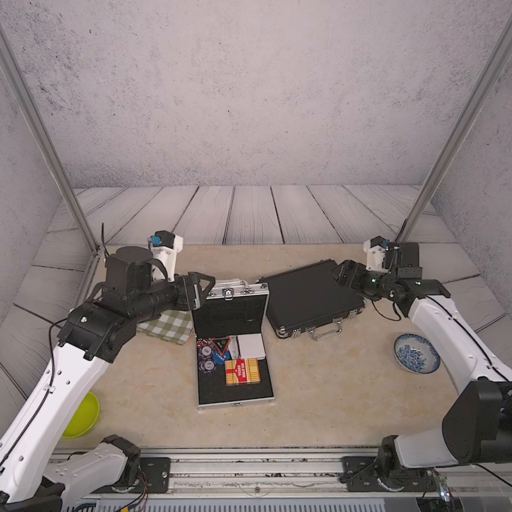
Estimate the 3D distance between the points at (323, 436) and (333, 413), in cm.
6.4
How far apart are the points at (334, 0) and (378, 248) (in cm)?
56.4
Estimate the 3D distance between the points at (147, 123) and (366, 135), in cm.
63.8
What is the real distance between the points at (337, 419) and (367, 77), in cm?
88.7
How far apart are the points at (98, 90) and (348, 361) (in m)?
1.017
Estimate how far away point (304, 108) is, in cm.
89.0
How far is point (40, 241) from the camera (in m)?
0.943
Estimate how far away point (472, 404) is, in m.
0.425
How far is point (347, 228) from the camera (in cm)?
122.5
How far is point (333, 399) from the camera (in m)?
0.867
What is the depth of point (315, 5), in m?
0.722
